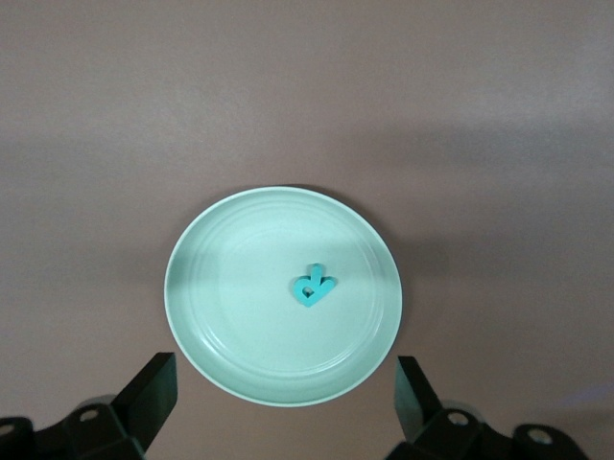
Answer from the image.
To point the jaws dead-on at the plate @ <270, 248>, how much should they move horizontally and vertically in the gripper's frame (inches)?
The gripper should go 1.0 inches left and 1.4 inches up.
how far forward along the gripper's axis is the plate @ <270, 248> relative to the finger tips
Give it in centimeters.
16.1 centimeters from the fingertips.
